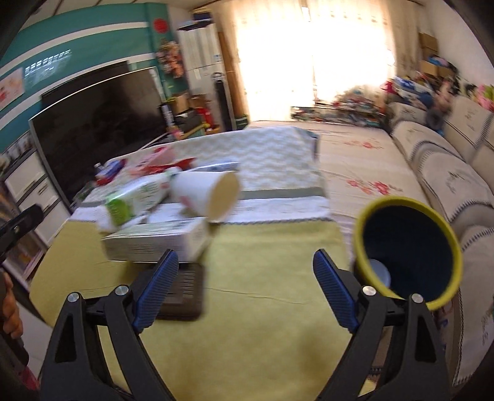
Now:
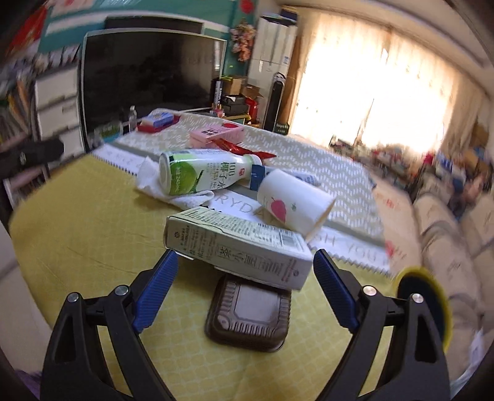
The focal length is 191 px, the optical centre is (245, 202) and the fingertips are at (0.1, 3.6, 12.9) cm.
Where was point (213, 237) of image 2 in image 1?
[124, 241]
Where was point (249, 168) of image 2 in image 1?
[169, 180]
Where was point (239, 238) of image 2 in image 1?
[136, 236]
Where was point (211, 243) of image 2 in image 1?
[125, 246]
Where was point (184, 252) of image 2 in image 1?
[118, 258]
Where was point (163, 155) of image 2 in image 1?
[105, 200]
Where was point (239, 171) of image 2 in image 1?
[161, 186]
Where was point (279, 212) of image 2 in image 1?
[187, 205]
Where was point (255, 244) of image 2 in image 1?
[146, 236]
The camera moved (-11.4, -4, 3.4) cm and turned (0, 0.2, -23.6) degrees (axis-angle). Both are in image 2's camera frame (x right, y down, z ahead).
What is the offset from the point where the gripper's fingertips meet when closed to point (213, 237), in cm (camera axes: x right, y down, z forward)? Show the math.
Match in image 1: (124, 241)
Lens distortion: too large to triangulate
Estimated depth ~ 14.0 cm
Right of the camera = (x - centre x) * depth / focal length = (213 - 245) * 14.0 / 191 = -2.3 cm
Down from the camera = (y - centre y) * depth / focal length = (237 - 202) * 14.0 / 191 = 2.6 cm
From the fingertips = (right, down, depth) - fingertips = (-2.3, 2.6, 14.0) - (0.1, 3.6, 12.9) = (-2.4, -1.0, 1.1) cm
Between the fingers? maybe
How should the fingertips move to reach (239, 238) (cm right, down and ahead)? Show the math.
Match in image 1: (136, 236)
Lens distortion: too large to triangulate
Estimated depth ~ 13.8 cm
Right of the camera = (x - centre x) * depth / focal length = (239 - 245) * 13.8 / 191 = -0.4 cm
Down from the camera = (y - centre y) * depth / focal length = (238 - 202) * 13.8 / 191 = 2.6 cm
From the fingertips = (right, down, depth) - fingertips = (-0.4, 2.6, 13.8) - (0.1, 3.6, 12.9) = (-0.5, -1.0, 0.9) cm
Between the fingers? maybe
